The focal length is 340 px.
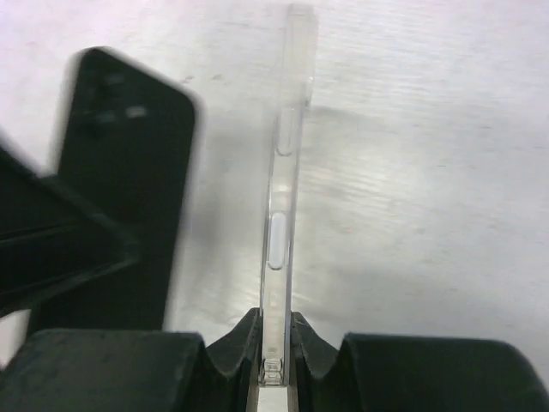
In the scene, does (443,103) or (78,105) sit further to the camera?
(443,103)

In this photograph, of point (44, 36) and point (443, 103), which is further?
point (44, 36)

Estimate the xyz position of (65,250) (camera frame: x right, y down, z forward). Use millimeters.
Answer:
(-82, 18, 133)

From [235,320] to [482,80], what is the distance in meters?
0.21

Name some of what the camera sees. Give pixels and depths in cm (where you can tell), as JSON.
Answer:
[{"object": "case", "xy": [283, 197]}, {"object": "phone", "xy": [129, 172], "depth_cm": 16.2}]

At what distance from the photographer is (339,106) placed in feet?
0.70

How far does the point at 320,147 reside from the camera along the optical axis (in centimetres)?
21.4

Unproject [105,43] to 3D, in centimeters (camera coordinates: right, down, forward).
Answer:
(-13.7, -13.3, 27.5)

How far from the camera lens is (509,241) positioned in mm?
179

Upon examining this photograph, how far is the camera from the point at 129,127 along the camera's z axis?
0.16m

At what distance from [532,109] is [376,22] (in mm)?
104

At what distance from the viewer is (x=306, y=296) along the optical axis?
0.674 ft

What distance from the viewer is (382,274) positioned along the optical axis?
0.640 ft

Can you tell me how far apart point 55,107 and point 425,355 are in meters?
0.33

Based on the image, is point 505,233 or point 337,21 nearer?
point 505,233

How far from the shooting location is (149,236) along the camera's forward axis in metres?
0.17

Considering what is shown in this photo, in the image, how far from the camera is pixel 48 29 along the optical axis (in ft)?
0.97
